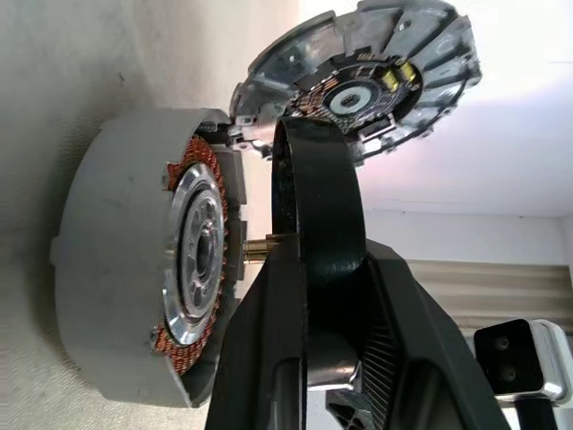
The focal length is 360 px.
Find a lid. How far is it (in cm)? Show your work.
Pixel: (382, 69)
Opposite edges: (231, 119), (474, 46)
Apparent span = sqrt((474 - 231)^2 + (119 - 46)^2) = 254 px
Actual span ≈ 8.2 cm
Depth = focal length * actual span / apparent span = 360 * 8.2 / 254 = 11.6 cm
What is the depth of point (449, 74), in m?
0.12
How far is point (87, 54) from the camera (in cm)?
9.8
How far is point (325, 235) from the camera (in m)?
0.08
